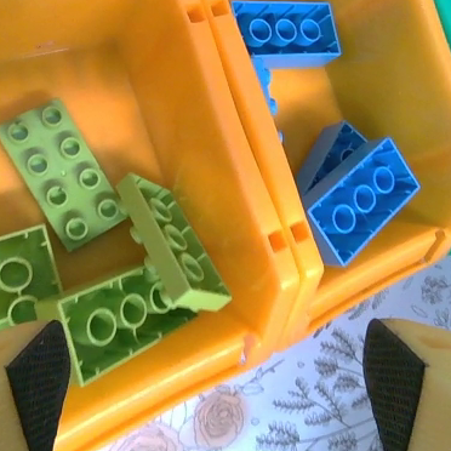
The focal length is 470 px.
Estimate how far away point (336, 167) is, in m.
0.238
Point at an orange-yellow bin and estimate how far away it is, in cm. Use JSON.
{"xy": [394, 84], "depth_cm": 24.5}
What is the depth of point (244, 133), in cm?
17.3
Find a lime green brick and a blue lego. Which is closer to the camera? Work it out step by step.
Lime green brick: at (180, 260), depth ~ 18.8 cm
Blue lego: at (370, 186), depth ~ 22.9 cm
Depths: 18.8 < 22.9
Answer: lime green brick
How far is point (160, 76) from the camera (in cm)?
20.3
